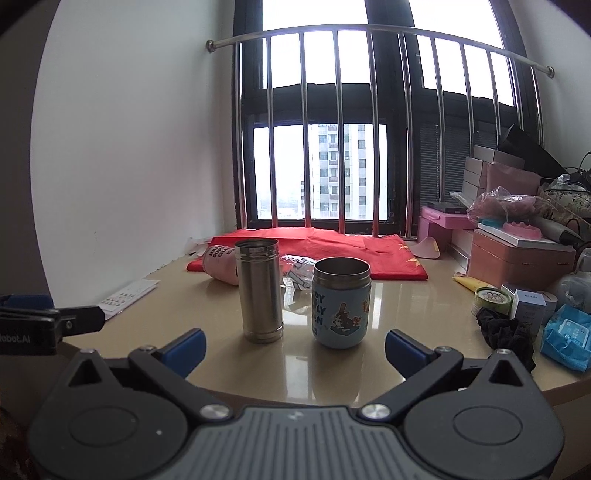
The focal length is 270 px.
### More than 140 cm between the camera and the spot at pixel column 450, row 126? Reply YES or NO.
NO.

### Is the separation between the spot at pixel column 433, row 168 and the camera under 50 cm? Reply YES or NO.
NO.

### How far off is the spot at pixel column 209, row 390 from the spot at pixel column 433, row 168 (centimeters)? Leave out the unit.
105.8

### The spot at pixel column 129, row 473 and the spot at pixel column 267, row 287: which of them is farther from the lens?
spot at pixel column 267, row 287

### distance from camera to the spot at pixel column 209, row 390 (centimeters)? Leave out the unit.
30.3

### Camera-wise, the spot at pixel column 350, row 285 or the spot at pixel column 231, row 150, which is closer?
spot at pixel column 350, row 285

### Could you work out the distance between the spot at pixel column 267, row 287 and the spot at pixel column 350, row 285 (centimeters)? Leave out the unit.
11.6

